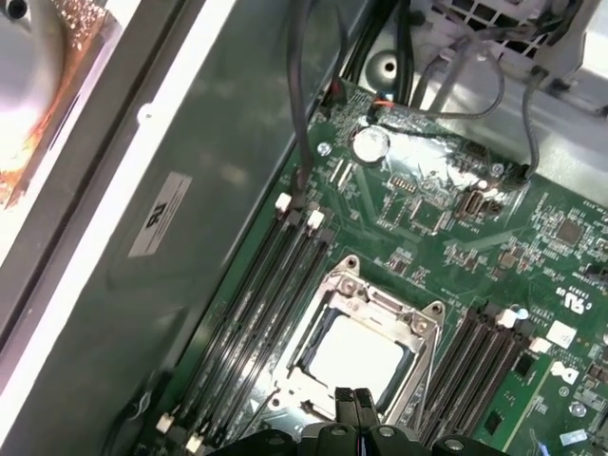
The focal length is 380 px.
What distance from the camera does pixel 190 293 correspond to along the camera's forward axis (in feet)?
0.647

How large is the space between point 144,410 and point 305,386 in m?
0.096

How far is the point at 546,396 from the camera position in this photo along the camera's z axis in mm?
209

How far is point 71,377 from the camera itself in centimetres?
12.1

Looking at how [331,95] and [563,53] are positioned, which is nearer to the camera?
[563,53]

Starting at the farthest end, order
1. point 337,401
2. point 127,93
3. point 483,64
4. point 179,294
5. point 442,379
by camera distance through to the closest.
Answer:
point 483,64, point 442,379, point 179,294, point 337,401, point 127,93

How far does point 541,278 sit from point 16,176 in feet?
1.133

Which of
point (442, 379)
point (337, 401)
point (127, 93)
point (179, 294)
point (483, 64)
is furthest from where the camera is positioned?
point (483, 64)

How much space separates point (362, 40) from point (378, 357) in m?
0.195

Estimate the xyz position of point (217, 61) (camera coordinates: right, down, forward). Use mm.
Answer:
(-24, -48, 105)

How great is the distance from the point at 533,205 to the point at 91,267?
8.74 inches

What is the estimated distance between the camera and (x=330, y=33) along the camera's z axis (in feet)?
0.621

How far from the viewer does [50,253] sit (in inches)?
3.16

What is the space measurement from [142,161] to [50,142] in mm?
239

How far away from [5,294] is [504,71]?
26.8 cm

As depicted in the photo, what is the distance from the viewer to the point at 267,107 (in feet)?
0.531

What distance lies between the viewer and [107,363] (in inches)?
5.65

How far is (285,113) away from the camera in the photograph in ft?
0.620

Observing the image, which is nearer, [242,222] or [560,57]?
[560,57]

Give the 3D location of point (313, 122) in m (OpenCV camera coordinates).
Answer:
(0.005, -0.066, 0.228)

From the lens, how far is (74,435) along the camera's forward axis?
0.148 m

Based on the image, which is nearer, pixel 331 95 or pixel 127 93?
pixel 127 93

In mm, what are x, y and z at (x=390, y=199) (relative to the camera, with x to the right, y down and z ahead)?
(51, -19, 221)
